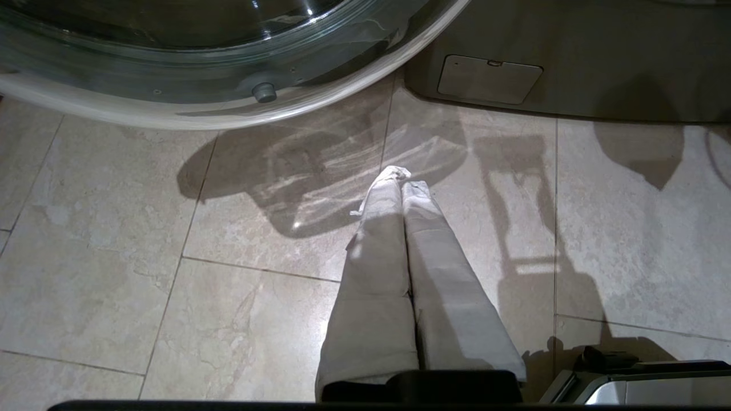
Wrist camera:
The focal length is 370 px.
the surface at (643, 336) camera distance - 62 centimeters
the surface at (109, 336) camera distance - 64 centimeters
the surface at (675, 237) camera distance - 67 centimeters
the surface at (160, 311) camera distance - 65 centimeters
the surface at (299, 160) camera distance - 73 centimeters
